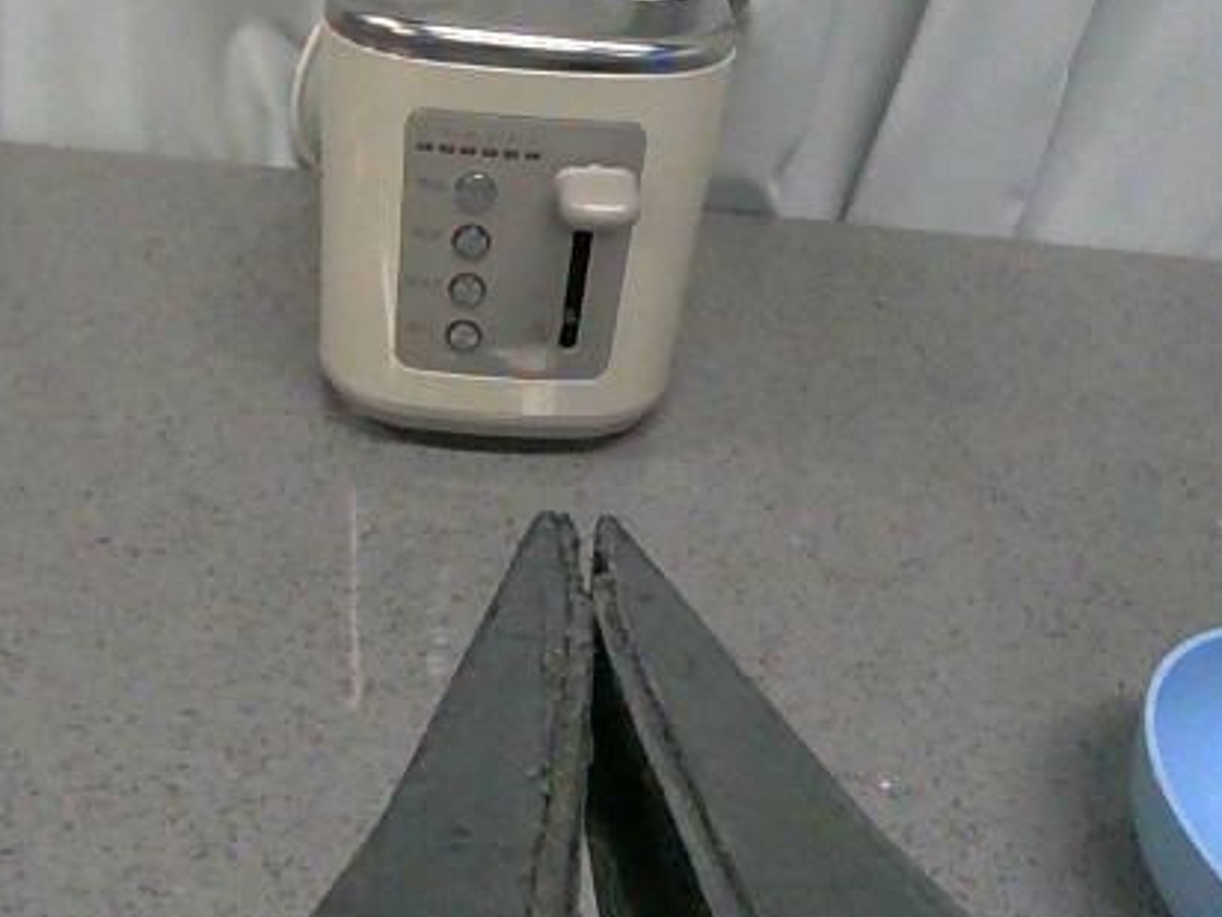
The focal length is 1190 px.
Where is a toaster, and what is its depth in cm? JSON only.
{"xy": [547, 45], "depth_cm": 40.4}
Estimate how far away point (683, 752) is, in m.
0.071
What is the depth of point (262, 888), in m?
0.333
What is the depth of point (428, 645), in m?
0.413
